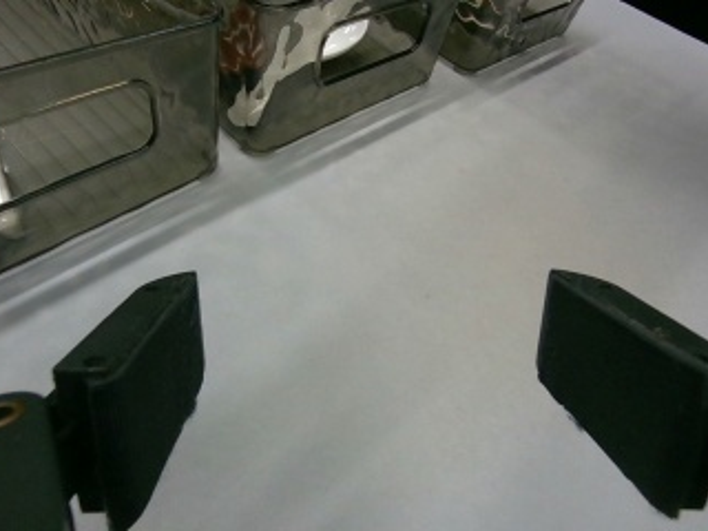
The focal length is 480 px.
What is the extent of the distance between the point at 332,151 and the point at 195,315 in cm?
17.9

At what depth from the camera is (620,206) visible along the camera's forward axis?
28.1 cm

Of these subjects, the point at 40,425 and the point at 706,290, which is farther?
the point at 706,290

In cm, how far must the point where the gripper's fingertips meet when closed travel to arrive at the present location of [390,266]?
10.3

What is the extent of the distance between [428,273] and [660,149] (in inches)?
8.70

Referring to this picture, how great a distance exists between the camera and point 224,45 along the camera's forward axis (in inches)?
8.02

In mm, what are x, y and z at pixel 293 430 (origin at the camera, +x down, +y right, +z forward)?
(56, -21, 162)

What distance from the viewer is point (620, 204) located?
0.282m

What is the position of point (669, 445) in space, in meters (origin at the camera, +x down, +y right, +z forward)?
(0.026, 0.046, 0.071)

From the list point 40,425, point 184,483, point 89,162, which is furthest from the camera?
point 89,162

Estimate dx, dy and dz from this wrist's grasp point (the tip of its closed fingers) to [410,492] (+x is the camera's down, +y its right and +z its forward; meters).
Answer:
(0.069, 0.013, 0.046)

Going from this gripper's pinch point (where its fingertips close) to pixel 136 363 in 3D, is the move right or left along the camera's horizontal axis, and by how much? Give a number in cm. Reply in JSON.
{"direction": "left", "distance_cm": 3.7}

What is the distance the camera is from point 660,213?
0.937 ft

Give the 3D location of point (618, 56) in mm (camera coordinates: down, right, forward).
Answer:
(-174, 220, 406)

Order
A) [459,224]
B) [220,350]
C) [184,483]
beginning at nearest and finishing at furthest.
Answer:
[184,483] → [220,350] → [459,224]

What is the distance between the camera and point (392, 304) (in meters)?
0.203

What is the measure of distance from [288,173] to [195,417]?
127 millimetres

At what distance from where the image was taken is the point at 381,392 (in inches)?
7.01

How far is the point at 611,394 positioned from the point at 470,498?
0.099 meters

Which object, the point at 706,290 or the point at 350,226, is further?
the point at 706,290

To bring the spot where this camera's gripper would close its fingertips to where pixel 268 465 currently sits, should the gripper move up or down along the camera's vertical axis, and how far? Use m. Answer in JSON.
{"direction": "down", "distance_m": 0.058}

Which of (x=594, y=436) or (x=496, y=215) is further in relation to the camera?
(x=496, y=215)

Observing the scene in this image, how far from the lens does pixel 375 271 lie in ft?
0.696

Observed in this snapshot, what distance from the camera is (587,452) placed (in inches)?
7.19

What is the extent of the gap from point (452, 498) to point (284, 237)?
12.2 cm

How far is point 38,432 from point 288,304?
136mm

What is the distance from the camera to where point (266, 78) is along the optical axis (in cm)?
20.2
